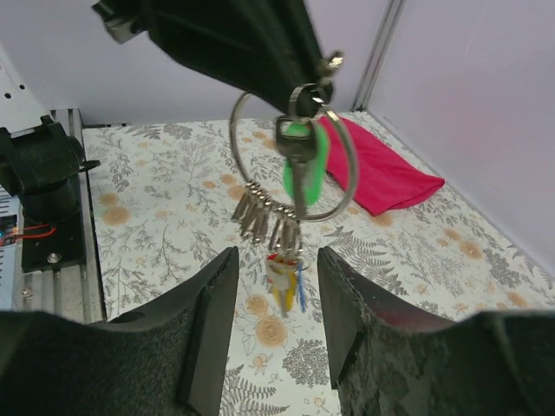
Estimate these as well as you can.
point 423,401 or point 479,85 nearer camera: point 423,401
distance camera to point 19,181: 383 millimetres
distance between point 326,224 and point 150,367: 545 millimetres
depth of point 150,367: 53 millimetres
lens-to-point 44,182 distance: 401 millimetres
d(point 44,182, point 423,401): 469 millimetres
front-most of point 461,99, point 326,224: point 326,224
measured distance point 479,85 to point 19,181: 798 millimetres
